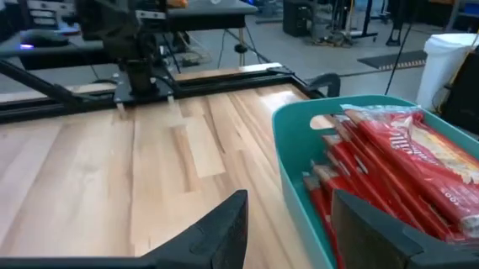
> is the bags at (404, 176) on the gripper's right side
Yes
> How far away from the viewer does the bags at (404, 176) sit? Round it.
~22 centimeters
